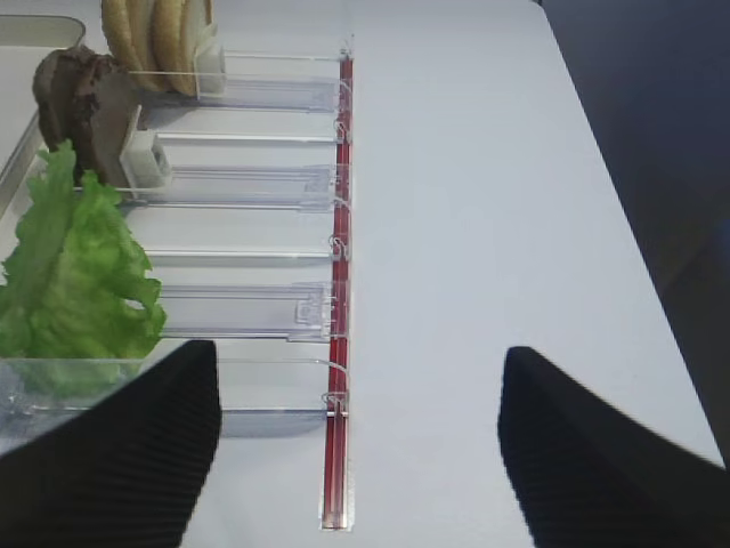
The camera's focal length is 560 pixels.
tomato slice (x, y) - Not in the image.
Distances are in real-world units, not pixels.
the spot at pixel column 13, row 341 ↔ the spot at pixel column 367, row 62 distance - 35.8 cm.
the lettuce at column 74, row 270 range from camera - 26.3 cm.
